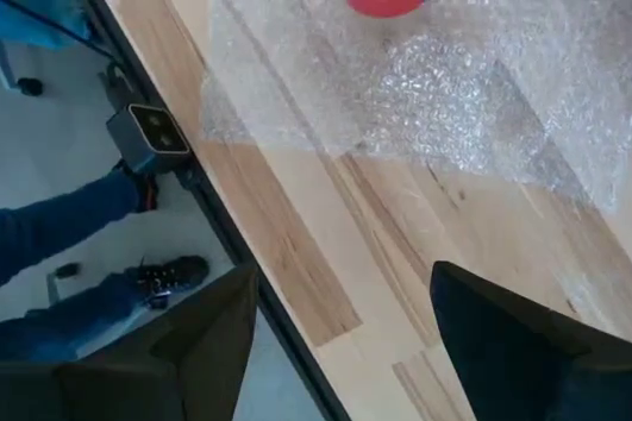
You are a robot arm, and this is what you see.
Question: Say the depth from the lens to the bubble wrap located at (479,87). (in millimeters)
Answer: 257 mm

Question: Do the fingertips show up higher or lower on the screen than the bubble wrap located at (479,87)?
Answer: lower

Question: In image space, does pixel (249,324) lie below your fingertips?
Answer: yes

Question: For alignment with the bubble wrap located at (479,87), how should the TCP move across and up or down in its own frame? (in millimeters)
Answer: 100 mm right and 46 mm up

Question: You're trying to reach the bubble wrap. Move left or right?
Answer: right

